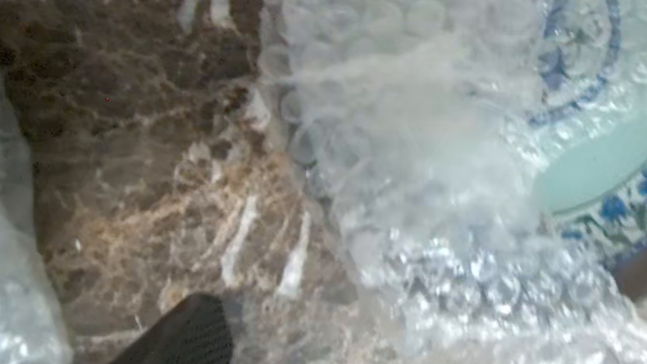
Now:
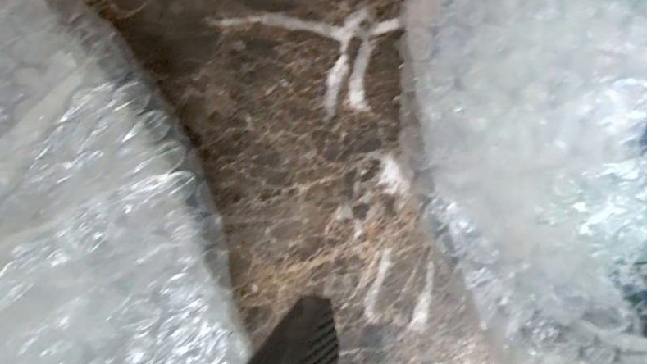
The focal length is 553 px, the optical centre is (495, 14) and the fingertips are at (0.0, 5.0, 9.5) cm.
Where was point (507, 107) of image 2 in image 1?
[392, 26]
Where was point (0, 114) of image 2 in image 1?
out of view
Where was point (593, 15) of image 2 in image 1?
out of view
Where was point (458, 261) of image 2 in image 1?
[332, 208]
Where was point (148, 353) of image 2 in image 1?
out of view
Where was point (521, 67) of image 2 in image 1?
out of view
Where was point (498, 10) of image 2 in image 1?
out of view
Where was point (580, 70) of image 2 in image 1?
out of view
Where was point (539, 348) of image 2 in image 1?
[432, 313]
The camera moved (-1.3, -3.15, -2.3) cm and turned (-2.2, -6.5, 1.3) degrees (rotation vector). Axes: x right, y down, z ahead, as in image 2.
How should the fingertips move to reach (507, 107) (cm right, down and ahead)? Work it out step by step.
Same point in image 1: (392, 26)
Lens distortion: small
Without the rotation = (392, 26) rotated by (2.2, 6.5, -1.3) degrees = (456, 6)
Disparity in y = 6 - 107 = -101 px
Pixels from centre = 6 - 14 = -8 px
Depth = (focal length × move down - pixels from centre × move ahead) / disparity = (553 × (-3.15) - (-8) × (-2.3)) / (-101) = (-1741.95 - 18.4) / (-101) = -1760.35 / (-101) = 17.4 cm
Right of the camera ≈ 0.4 cm
Down from the camera ≈ 2.7 cm
Offset = (right, down, depth) - fingertips = (0.4, 2.7, 17.4) - (0.0, 5.0, 9.5) = (0.4, -2.3, 7.9) cm
Between the fingers? no
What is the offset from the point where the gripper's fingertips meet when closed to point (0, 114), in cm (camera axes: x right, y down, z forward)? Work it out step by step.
Same point in image 1: out of view, so can't triangulate
Depth ≈ 15.5 cm
Right of the camera ≈ -13.9 cm
Down from the camera ≈ 2.6 cm
Offset = (right, down, depth) - fingertips = (-13.9, 2.6, 15.5) - (0.0, 5.0, 9.5) = (-13.9, -2.4, 6.0) cm
Between the fingers? no
